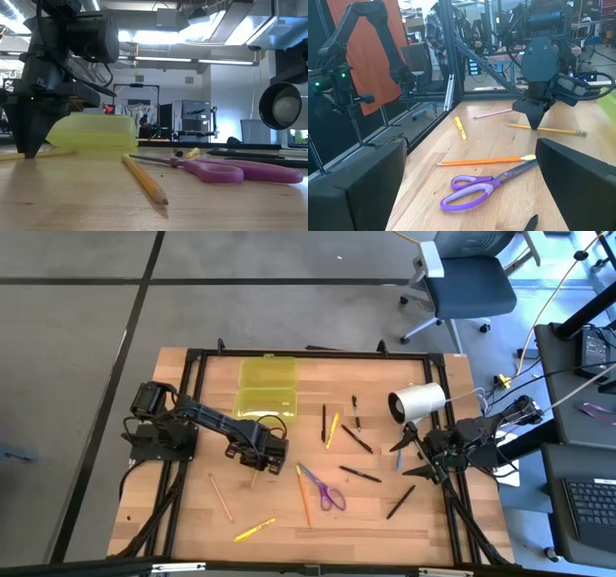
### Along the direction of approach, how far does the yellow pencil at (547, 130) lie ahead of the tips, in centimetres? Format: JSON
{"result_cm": 36.0}

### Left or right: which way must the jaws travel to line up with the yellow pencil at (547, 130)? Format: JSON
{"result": "right"}

